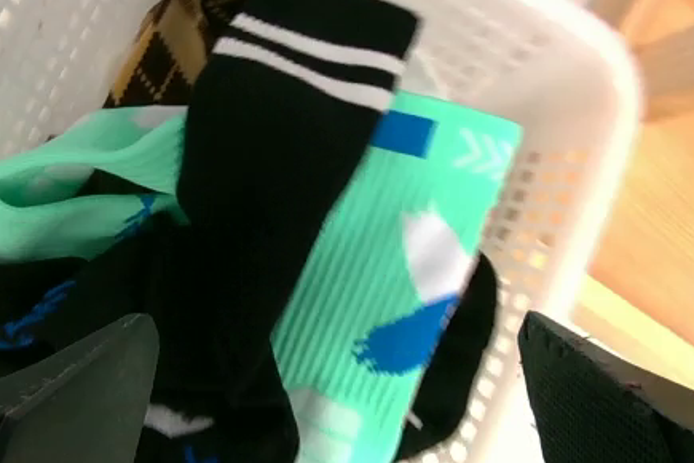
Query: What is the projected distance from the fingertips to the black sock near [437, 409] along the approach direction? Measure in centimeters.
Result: 4.1 centimeters
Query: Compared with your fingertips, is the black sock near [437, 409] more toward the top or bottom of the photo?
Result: Bottom
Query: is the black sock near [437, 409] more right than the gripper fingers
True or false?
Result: True
